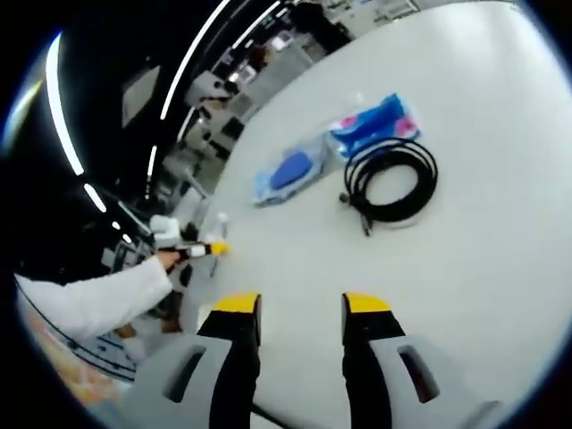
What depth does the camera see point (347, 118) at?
314 mm
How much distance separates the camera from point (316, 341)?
182 mm
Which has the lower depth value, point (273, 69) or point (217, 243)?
Point (217, 243)
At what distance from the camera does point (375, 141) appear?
223 mm
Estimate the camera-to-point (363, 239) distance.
207 mm
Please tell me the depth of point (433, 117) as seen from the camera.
190 mm
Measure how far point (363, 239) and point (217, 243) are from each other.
354 mm
